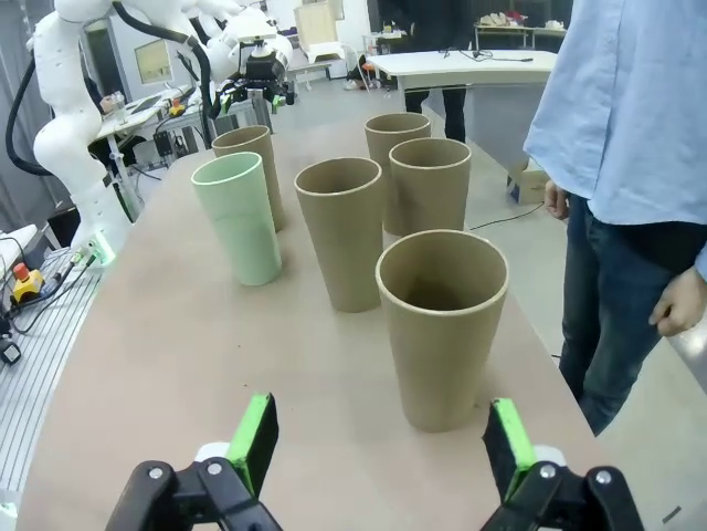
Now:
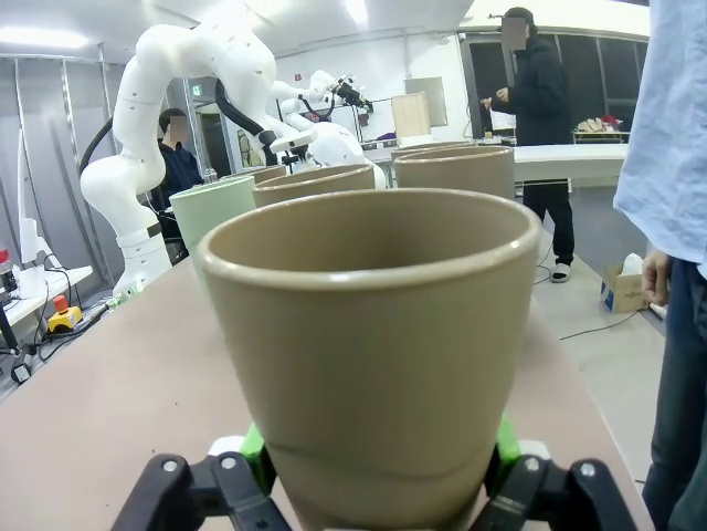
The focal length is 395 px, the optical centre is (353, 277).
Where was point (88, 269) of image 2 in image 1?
[32, 227]
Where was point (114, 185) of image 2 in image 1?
[66, 145]
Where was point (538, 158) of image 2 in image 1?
[447, 69]
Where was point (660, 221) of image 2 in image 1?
[560, 165]
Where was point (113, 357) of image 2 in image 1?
[142, 317]
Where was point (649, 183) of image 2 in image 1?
[552, 135]
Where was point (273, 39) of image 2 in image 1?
out of view
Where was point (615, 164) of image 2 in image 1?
[521, 74]
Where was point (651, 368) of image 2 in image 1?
[556, 255]
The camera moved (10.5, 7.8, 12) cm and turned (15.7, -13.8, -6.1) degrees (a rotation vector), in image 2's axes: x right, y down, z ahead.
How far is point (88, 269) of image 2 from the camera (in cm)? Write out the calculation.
Match in image 1: (32, 227)
Lens distortion: too large to triangulate
Depth by eye ≈ 109.7 cm
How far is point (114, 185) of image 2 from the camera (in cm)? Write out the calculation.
Match in image 1: (66, 145)
Lens distortion: too large to triangulate
Depth by eye ≈ 75.2 cm
